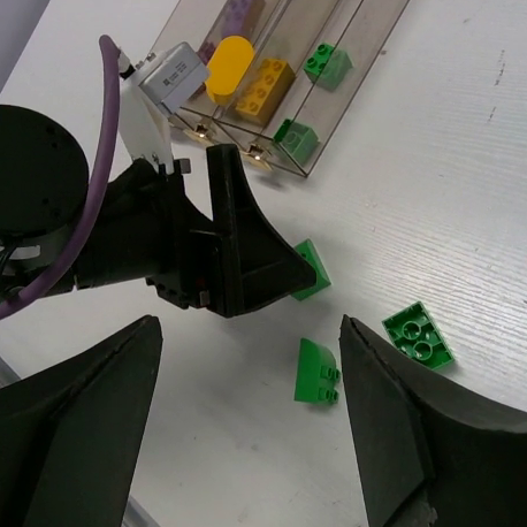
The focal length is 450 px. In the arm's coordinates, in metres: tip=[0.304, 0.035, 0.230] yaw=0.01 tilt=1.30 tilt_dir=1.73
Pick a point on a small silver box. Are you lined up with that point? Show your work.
Small silver box: at (172, 75)
Spot straight below the gripper: (401, 396)
Gap right in the picture ≈ -0.061 m
Gap up in the picture ≈ 0.152 m
Picture right, in the arm's axes = (cos(yaw), sin(yaw)) = (cos(0.01), sin(0.01)) = (1.000, 0.010)
Picture up, in the arm's axes = (-sin(yaw), cos(yaw)) = (-0.010, 1.000)
Move = gap right * picture right + gap up * picture up = -0.061 * (1.000, 0.010) + 0.152 * (-0.010, 1.000) = (-0.063, 0.151) m
Goal = tip + move = (0.304, 0.035) + (-0.063, 0.151) = (0.241, 0.186) m
Distance to move = sqrt((-0.063)^2 + 0.151^2) = 0.164 m
Lined up (within 0.02 m)? 0.164 >= 0.02, so no
